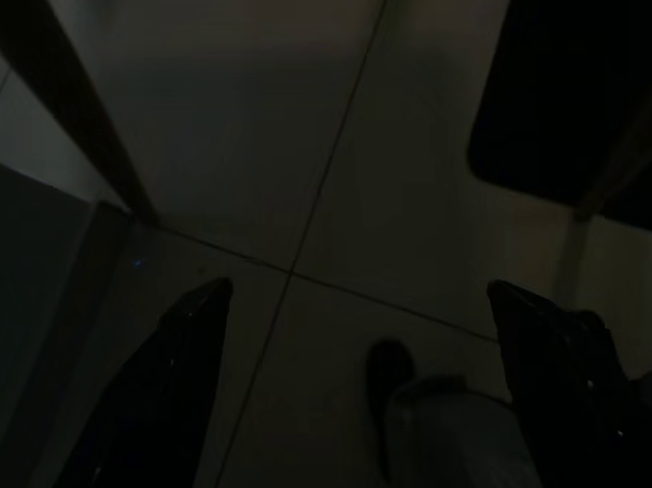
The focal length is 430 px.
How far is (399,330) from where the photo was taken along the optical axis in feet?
2.091

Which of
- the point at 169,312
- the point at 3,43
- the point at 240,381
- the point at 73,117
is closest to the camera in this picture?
the point at 169,312

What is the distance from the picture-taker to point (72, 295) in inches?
23.77

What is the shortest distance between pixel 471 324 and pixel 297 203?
1.049 ft

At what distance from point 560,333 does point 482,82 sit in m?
0.710

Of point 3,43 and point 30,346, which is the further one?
point 30,346

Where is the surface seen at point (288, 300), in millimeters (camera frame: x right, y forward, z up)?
(-55, 651, -86)

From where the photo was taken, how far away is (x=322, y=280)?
0.653 meters

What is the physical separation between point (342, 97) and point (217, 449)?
573mm

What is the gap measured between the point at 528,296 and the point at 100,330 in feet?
2.276

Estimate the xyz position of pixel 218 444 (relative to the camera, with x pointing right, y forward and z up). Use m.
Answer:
(-0.155, 0.620, -0.291)

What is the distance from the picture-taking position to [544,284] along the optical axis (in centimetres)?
63.8

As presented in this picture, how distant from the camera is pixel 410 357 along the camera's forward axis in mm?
630

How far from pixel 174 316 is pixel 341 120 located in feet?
2.110

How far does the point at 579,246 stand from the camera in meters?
0.644

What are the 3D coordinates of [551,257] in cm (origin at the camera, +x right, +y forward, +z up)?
(34.2, 64.3, -2.1)

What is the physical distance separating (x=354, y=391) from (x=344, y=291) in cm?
14.6

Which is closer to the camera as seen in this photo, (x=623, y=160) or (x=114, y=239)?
(x=623, y=160)

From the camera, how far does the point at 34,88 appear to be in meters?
0.357

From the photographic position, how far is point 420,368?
0.629 metres

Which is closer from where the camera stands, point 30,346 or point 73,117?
point 73,117

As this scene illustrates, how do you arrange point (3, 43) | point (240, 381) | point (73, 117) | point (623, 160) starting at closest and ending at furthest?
point (3, 43)
point (73, 117)
point (623, 160)
point (240, 381)

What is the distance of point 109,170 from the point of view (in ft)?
1.645
